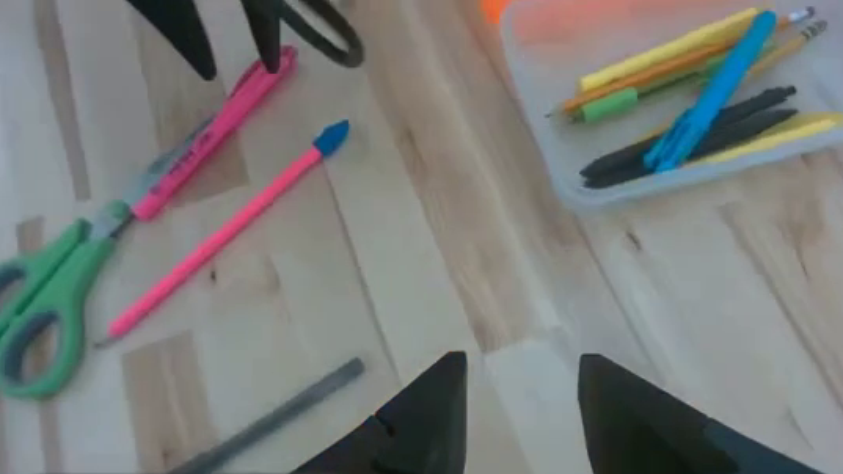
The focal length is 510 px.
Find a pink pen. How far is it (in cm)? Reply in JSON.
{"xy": [256, 83], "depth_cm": 31.4}
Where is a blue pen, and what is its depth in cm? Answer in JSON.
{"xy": [678, 142], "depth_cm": 27.3}
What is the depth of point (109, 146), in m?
0.308
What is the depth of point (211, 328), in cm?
27.2
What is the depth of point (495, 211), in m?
0.291
